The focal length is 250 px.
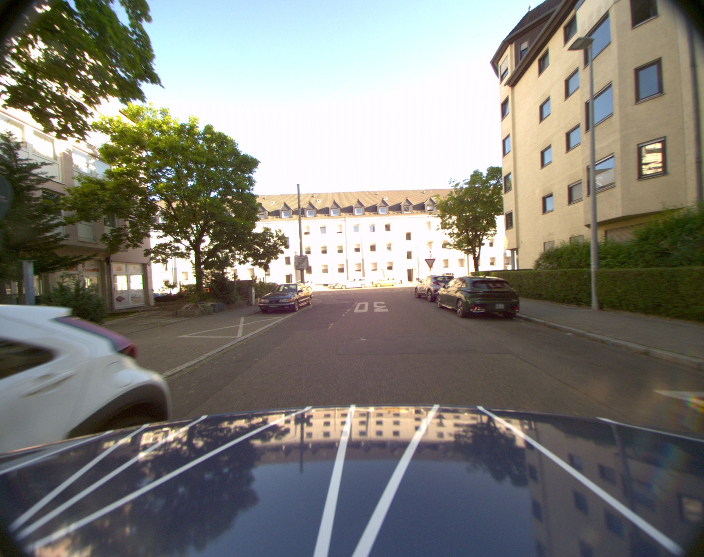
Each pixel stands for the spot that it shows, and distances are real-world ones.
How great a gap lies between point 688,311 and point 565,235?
29.3ft

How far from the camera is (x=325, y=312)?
12383 millimetres

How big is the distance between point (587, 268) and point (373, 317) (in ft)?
27.8

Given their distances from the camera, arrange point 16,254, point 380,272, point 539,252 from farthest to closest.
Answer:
point 380,272 > point 539,252 > point 16,254

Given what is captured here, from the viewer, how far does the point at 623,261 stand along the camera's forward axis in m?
8.15

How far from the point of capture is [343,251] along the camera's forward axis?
39.2 metres

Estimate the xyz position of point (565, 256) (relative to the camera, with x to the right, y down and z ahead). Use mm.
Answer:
(9306, -1066, 10827)

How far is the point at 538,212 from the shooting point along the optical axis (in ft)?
50.0

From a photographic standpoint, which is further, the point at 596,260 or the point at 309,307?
the point at 309,307

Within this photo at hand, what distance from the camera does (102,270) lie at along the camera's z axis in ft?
49.2

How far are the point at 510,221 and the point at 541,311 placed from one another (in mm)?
11428

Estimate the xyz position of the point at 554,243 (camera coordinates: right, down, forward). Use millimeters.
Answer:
(11492, -2134, 14119)

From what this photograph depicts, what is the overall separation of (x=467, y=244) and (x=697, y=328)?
17.6 meters

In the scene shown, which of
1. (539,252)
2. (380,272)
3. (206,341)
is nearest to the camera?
(206,341)

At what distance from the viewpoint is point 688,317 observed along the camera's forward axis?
5.73 metres

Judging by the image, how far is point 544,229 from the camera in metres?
14.8

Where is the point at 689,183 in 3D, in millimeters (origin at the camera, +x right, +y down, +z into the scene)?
(10833, -3147, 7970)

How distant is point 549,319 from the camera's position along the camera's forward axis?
316 inches

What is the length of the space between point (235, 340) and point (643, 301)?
1131 centimetres

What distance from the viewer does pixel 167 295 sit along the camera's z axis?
58.7ft

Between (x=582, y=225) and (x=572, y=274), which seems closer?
(x=572, y=274)

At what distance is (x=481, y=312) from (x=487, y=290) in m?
0.74
